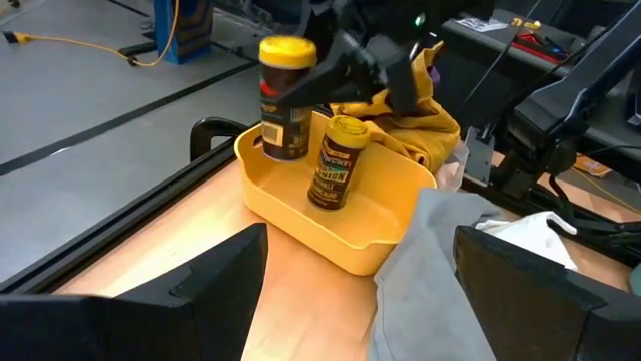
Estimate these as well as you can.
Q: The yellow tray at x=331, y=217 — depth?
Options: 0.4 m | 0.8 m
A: 0.4 m
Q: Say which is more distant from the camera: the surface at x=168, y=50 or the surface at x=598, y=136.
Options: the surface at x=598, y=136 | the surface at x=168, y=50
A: the surface at x=168, y=50
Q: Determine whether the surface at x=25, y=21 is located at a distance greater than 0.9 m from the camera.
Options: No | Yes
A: Yes
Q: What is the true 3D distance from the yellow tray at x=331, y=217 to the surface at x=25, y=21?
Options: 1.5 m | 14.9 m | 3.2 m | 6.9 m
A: 3.2 m
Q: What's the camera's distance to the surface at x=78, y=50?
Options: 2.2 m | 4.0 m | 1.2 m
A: 2.2 m
